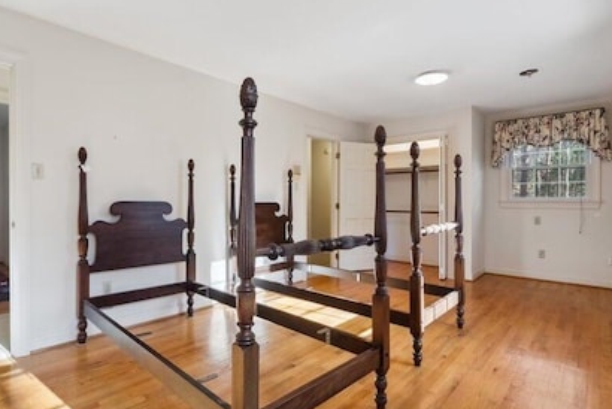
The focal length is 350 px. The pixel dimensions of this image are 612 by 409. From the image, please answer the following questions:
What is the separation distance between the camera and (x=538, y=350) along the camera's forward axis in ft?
8.52

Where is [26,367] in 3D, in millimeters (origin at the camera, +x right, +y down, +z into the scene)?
(-1802, 1051, 2059)

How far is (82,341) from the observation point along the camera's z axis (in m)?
2.46

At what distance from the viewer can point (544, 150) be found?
16.4 feet

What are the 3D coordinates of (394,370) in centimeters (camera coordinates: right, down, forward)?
(55, 107, 223)

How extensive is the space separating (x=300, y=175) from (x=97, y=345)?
117 inches

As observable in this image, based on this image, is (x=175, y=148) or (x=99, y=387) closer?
(x=99, y=387)

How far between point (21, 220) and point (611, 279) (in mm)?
6162

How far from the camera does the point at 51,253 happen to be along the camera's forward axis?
2.41 metres

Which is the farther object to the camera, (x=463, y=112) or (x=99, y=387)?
(x=463, y=112)

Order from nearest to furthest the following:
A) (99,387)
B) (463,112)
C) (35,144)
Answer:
(99,387)
(35,144)
(463,112)

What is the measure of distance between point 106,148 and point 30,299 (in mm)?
1249

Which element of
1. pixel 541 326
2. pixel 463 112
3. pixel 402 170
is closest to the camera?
pixel 541 326

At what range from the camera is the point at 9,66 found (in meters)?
2.25

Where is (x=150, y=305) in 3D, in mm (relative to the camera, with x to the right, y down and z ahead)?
(-1408, 906, 2973)

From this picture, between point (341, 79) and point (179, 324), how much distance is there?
2.92m

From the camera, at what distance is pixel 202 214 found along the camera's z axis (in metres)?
3.43

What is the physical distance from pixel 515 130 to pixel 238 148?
383cm

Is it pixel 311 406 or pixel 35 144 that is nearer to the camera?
pixel 311 406

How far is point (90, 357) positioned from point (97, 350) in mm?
128

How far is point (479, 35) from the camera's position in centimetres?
282

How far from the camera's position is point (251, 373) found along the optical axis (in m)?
1.17

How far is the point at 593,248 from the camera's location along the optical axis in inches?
182
